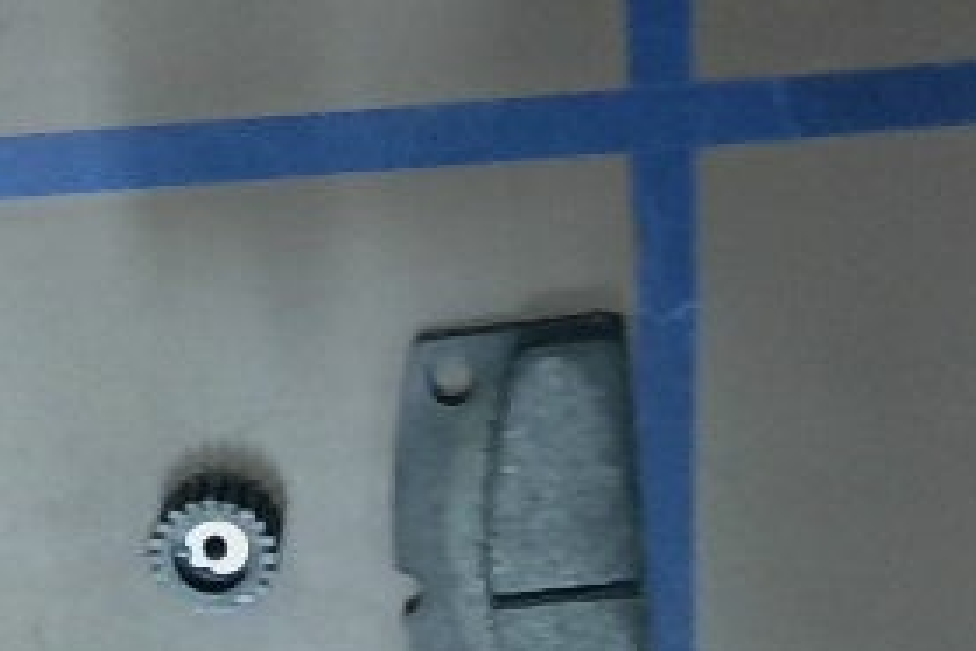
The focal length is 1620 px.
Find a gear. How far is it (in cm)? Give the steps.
Pixel: (215, 544)
Edges: (215, 470), (215, 603)
Apparent span = 603 - 470 = 133 px
Physical span ≈ 2.3 cm
Distance = focal length · physical span / apparent span = 1620 · 2.3 / 133 = 28.0 cm
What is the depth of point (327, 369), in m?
0.26
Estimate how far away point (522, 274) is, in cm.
25.9
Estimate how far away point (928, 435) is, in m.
0.27
